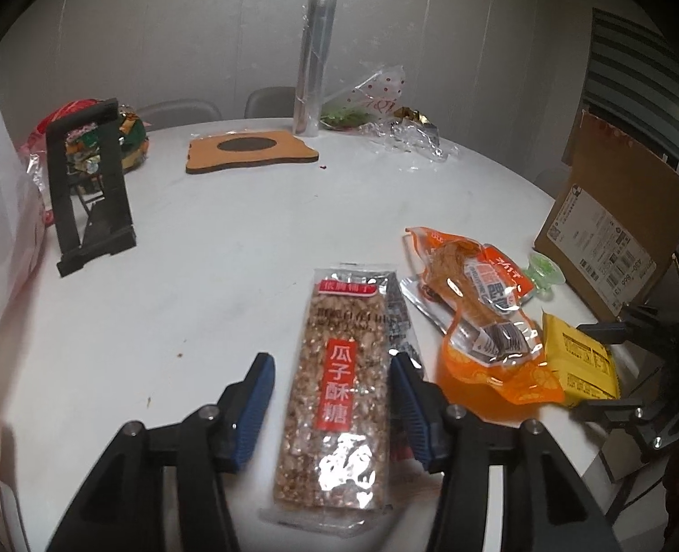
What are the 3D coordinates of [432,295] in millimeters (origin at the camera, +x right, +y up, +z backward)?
(63, -13, -179)

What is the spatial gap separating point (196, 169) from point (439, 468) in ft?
1.208

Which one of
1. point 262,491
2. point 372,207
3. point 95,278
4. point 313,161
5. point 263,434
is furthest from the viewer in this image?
point 313,161

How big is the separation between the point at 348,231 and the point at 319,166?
163mm

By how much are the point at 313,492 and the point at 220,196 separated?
0.268 metres

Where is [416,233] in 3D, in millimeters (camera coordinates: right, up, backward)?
(66, 37, -228)

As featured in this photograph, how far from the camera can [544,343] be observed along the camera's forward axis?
149 mm

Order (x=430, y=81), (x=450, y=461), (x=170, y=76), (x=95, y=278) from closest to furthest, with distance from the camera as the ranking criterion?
(x=450, y=461) < (x=95, y=278) < (x=170, y=76) < (x=430, y=81)

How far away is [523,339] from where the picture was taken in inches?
5.59

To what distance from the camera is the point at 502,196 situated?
1.374 ft

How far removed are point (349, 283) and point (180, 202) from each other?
205 mm

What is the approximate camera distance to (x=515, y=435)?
6.6 centimetres

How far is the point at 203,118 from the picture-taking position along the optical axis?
0.703 metres

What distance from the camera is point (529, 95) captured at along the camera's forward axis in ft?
4.011

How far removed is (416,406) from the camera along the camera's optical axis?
3.27 inches

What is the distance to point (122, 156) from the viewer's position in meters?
0.272

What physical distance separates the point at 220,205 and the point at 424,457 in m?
0.256

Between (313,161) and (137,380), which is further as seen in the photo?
(313,161)

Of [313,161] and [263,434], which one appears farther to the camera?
[313,161]

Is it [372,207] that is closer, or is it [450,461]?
[450,461]

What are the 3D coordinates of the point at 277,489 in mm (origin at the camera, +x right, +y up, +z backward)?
(-22, -77, -76)

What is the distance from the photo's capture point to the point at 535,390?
0.371 feet

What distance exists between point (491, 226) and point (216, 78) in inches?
41.99
